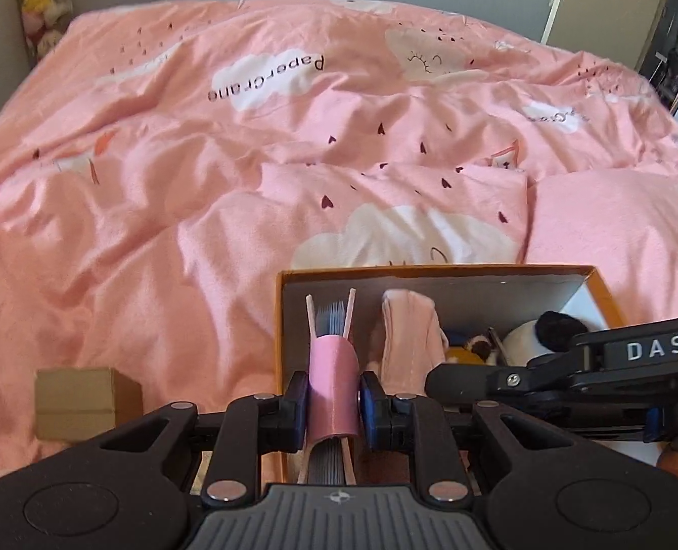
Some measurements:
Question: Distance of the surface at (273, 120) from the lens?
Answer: It's about 457 millimeters away.

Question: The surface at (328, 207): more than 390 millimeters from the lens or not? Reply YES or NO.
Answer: NO.

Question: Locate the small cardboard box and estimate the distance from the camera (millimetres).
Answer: (84, 400), 171 millimeters

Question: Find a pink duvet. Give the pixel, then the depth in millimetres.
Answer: (185, 165), 350 millimeters

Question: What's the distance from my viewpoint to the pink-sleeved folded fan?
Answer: The depth is 129 millimeters.

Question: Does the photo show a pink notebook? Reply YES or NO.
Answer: NO.

